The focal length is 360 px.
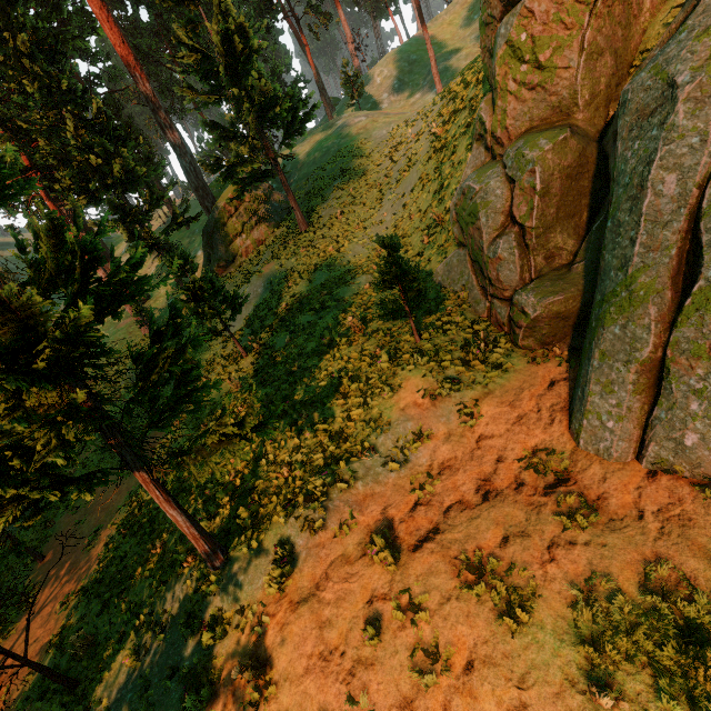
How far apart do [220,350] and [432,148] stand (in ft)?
59.7

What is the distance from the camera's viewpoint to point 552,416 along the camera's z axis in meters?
8.60

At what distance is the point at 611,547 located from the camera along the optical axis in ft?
20.2

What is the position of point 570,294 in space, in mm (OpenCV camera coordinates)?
(5556, -1565, 9188)

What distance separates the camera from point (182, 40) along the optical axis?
2075 centimetres

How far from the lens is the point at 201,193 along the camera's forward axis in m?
32.8

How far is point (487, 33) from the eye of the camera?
11.3 metres

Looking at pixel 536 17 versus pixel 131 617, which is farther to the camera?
pixel 131 617

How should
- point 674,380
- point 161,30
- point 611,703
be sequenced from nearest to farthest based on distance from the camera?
1. point 611,703
2. point 674,380
3. point 161,30

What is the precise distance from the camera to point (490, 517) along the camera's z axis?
7477 millimetres

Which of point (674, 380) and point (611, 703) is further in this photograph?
point (674, 380)

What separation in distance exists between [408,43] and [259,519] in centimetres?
6605

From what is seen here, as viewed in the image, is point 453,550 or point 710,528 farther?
point 453,550

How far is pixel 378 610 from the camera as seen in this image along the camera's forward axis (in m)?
7.09

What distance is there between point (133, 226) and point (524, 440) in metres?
29.0

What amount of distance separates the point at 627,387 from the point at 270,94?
23.7m

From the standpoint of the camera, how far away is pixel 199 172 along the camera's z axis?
32.6m

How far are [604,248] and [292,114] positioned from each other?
24667 millimetres

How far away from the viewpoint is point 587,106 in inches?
376

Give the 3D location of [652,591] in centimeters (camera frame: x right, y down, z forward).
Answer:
(458, 364, 548)

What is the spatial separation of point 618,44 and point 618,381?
883 cm

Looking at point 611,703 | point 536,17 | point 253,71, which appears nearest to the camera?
point 611,703

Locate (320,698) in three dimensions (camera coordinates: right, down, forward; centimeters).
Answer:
(-65, 633, 657)
